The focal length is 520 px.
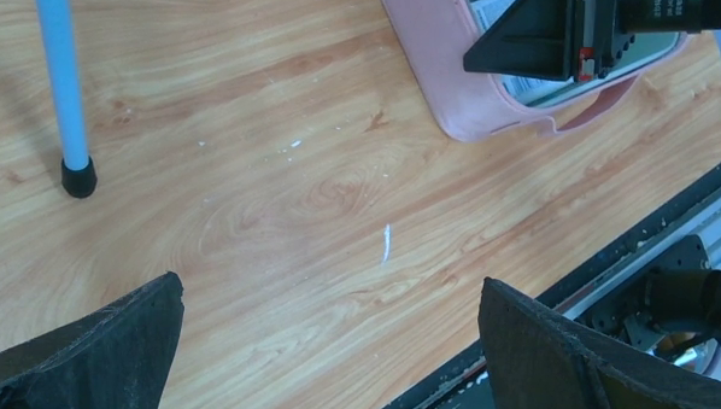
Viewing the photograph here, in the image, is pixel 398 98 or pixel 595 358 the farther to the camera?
pixel 398 98

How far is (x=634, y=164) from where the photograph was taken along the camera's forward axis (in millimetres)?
573

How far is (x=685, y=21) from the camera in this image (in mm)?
288

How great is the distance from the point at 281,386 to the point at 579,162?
1.197ft

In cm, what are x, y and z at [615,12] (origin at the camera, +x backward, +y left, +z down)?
(-29.4, -13.9, -10.4)

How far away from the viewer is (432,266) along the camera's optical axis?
0.435 m

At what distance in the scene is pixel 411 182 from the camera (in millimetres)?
436

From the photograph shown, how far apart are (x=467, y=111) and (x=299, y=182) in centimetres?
14.4

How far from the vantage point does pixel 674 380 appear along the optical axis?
0.081 m

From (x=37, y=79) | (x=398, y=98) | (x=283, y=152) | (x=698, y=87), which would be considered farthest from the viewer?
(x=698, y=87)

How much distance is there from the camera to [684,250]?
1.913 feet

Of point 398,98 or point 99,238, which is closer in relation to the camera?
point 99,238

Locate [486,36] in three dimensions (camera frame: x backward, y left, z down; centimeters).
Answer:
(-36.2, -8.5, -11.3)

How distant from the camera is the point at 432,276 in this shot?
434mm

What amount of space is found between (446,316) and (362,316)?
7.9 cm

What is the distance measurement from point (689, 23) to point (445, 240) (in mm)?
226

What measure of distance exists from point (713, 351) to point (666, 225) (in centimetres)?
14.8

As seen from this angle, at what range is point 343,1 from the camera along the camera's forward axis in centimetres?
42.8

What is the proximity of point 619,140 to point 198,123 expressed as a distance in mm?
437

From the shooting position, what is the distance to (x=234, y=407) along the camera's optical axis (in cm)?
34.6

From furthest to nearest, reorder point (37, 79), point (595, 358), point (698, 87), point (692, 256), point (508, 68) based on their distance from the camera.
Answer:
point (698, 87), point (692, 256), point (508, 68), point (37, 79), point (595, 358)

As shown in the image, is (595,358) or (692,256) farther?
(692,256)

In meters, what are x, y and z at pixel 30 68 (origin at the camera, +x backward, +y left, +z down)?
(-0.315, 0.206, -0.085)
